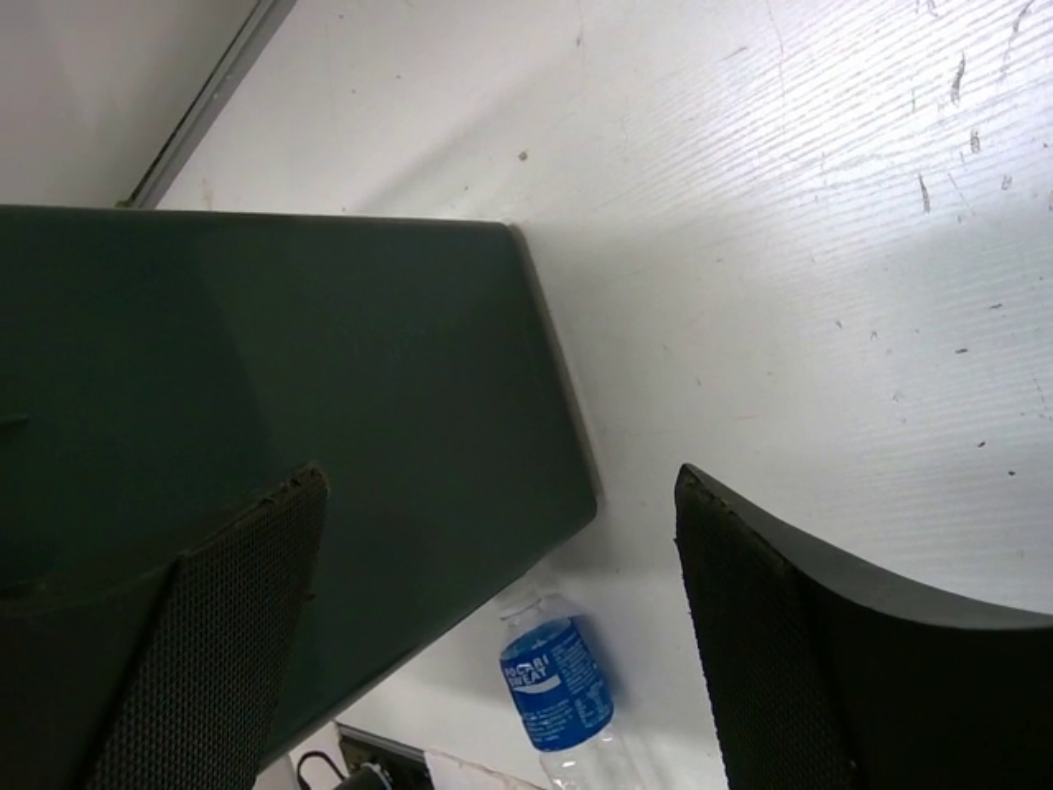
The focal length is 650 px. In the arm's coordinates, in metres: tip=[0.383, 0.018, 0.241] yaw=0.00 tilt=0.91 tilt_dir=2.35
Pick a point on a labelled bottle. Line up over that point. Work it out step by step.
Labelled bottle: at (556, 687)
Going straight down, the gripper lands at: (831, 341)
Error right in the image ≈ -0.131 m
Error up in the image ≈ -0.250 m
Image right, in the arm's axes = (cos(yaw), sin(yaw)) = (cos(0.00), sin(0.00)) = (1.000, 0.000)
Image up, in the arm's axes = (-sin(yaw), cos(yaw)) = (0.000, 1.000)
Move = error right × image right + error up × image up = -0.131 × (1.000, 0.000) + (-0.250) × (0.000, 1.000) = (-0.131, -0.250) m
Goal = tip + move = (0.383, 0.018) + (-0.131, -0.250) = (0.252, -0.232) m
Length of the move = √((-0.131)² + (-0.250)²) = 0.282 m
Lined up to begin with (within 0.02 m)? 0.282 ≥ 0.02, so no
